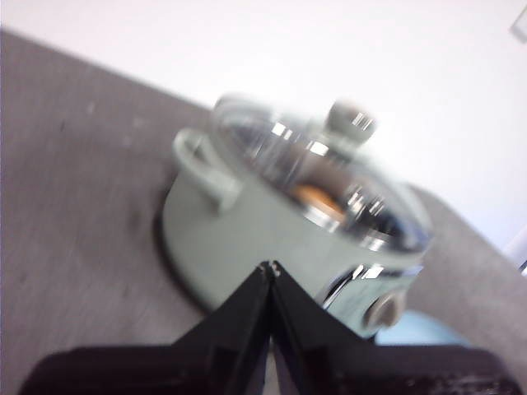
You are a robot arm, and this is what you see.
If a tag for the gripper must sit beside it facing away from the potato, should it go on the gripper's right or left side?

Left.

Moving straight at a fixed speed, which of the potato or the steamer would take the camera more seconds to touch?

The potato.

